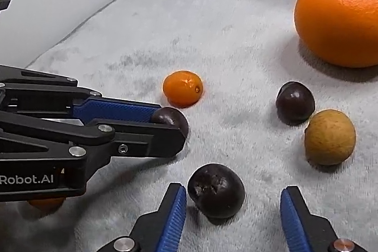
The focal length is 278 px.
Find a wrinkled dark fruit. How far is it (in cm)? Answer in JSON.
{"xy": [216, 191], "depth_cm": 11.9}
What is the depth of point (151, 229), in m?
0.08
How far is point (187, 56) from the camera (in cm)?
21.9
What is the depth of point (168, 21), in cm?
26.6
